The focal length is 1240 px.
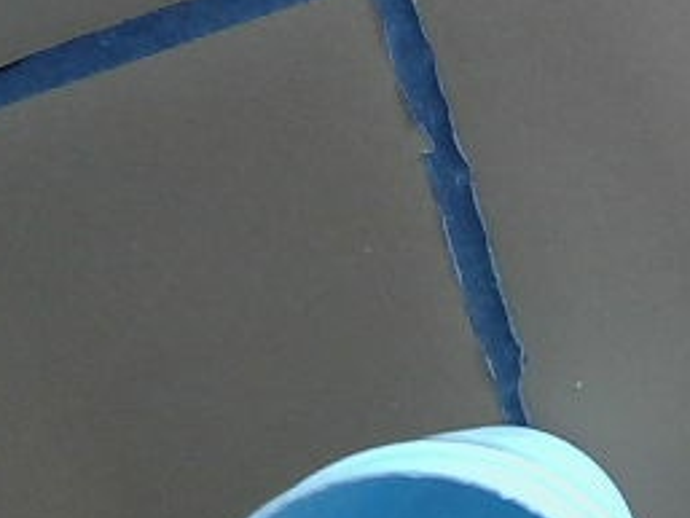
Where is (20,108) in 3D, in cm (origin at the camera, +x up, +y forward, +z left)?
(3.6, 30.7, 7.6)

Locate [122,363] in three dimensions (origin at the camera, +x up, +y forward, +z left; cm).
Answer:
(-2.4, 30.1, 5.1)

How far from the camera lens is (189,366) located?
0.297m

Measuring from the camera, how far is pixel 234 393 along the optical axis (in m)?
0.295

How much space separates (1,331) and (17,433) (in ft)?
0.079

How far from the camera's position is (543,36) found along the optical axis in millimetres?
275

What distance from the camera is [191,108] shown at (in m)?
0.296

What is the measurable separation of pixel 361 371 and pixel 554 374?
44 mm

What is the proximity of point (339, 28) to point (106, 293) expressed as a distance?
0.082 meters

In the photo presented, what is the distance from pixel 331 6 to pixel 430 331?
78mm

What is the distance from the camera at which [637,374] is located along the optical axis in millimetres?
272

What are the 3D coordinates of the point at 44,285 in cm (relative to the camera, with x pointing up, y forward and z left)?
(-0.6, 30.6, 6.9)

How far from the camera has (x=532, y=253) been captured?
0.277 metres

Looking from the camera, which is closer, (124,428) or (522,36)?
(522,36)

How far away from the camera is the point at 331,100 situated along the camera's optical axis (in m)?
0.288

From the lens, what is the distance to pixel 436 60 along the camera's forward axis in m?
0.282

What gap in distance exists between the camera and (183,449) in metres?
0.298

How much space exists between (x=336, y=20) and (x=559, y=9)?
52 millimetres

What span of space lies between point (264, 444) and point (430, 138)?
0.260 ft
